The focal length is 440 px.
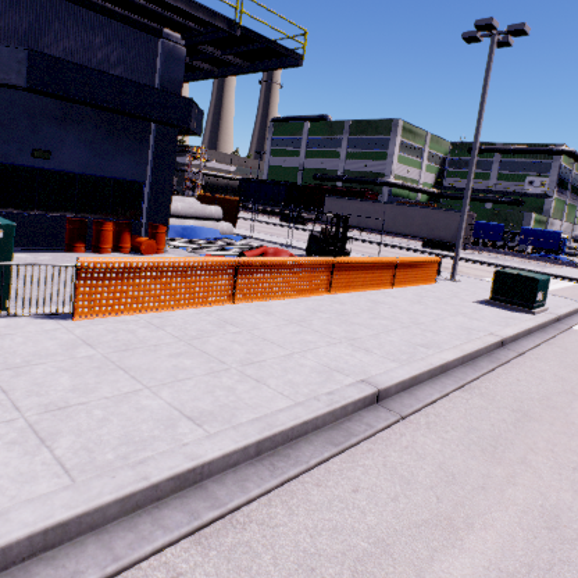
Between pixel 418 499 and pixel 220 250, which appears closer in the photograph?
pixel 418 499

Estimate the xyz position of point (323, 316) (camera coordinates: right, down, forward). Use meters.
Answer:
(0.77, 0.55, 9.70)

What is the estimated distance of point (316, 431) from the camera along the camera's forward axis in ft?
17.1

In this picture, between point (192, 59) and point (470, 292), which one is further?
point (192, 59)

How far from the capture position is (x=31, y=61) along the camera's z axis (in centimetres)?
1180

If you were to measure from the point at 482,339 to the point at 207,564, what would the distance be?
7581mm

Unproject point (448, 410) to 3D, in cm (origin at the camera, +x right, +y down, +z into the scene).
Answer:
(228, 170, 633)

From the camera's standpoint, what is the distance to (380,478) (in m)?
4.58

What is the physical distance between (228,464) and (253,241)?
21.7 m

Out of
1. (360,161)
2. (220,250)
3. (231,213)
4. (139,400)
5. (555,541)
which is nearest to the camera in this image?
(555,541)

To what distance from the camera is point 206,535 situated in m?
3.62

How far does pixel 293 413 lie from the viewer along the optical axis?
510 centimetres

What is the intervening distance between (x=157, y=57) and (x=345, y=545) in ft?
54.0

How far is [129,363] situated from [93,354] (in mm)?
546

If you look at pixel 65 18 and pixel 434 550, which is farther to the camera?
pixel 65 18

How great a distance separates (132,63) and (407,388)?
14239mm

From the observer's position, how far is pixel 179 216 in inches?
863

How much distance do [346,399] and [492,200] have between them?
210ft

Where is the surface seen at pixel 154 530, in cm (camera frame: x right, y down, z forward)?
(-98, 178, 353)

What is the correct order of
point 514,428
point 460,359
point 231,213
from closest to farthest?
1. point 514,428
2. point 460,359
3. point 231,213

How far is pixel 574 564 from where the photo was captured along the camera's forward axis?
3697mm

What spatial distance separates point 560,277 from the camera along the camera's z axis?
2749 centimetres

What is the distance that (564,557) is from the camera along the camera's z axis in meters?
3.76
